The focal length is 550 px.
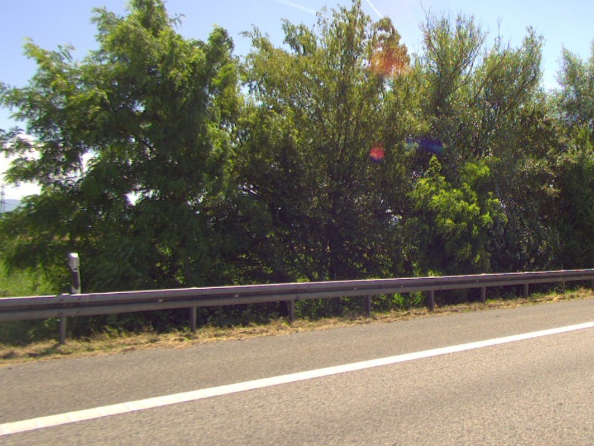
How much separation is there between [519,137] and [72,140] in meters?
17.5

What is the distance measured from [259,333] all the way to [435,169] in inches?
357

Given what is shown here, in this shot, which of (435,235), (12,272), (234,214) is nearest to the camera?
(12,272)

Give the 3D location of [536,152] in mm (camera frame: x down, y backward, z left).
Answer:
(-2806, -21985, -9874)

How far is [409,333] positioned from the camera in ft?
30.4

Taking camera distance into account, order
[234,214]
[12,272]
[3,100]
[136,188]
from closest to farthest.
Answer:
[3,100]
[12,272]
[136,188]
[234,214]

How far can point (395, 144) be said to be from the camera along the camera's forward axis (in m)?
19.3

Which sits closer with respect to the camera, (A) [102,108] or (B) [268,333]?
(B) [268,333]

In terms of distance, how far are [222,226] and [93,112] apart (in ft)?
12.5

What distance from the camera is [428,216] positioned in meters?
16.2

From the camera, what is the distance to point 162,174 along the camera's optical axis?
1231 cm

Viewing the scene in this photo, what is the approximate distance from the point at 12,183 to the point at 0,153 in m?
0.64

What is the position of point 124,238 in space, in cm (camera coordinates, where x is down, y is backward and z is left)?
(32, -1214, 358)

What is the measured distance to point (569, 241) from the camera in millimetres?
21170

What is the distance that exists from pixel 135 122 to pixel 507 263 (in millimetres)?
13538

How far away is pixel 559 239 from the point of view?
66.9ft

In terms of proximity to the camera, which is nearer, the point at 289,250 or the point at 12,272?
the point at 12,272

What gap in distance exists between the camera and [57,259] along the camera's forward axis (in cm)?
1195

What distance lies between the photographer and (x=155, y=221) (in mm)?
12150

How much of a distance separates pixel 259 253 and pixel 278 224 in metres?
0.82

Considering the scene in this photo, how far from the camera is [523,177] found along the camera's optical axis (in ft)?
69.0

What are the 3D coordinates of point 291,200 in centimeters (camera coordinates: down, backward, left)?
(-52, -1381, 10)

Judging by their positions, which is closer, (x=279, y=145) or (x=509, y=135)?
(x=279, y=145)
